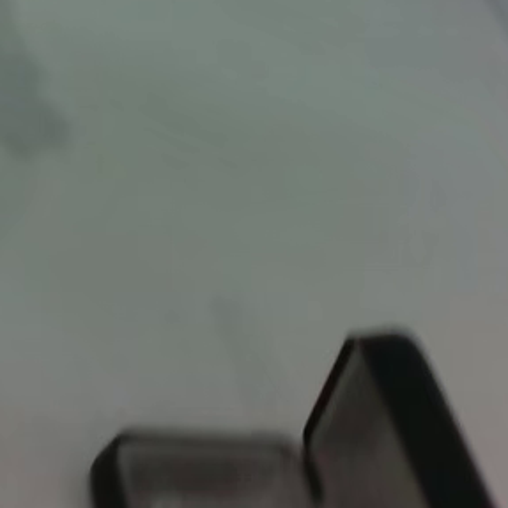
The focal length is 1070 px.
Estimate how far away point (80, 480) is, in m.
0.276
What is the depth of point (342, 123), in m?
0.473
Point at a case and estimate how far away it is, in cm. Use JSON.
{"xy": [379, 496], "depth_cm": 26.1}
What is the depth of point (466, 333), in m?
0.419
